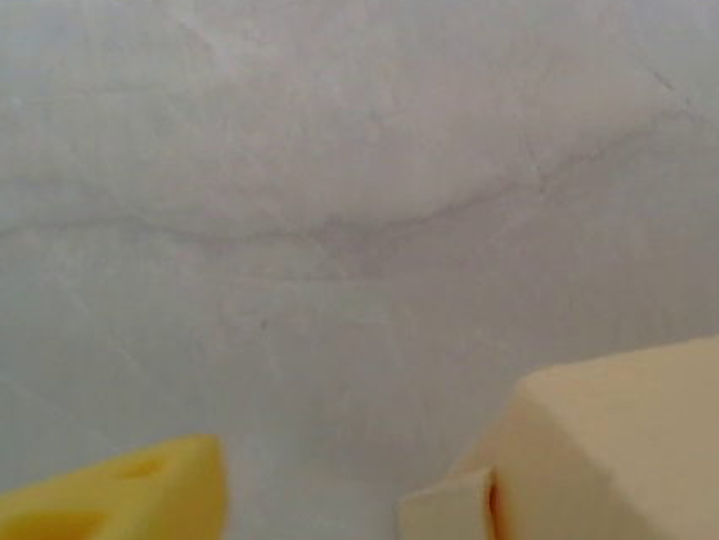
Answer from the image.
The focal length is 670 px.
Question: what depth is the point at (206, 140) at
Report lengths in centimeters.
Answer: 20.8 cm

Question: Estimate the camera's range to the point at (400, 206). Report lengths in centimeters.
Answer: 20.7 cm

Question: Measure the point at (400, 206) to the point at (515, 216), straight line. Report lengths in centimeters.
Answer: 3.7 cm

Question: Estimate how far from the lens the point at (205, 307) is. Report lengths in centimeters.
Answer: 19.3 cm

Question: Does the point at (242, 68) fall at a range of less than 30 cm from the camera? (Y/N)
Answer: Y

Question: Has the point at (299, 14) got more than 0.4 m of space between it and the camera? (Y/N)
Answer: N

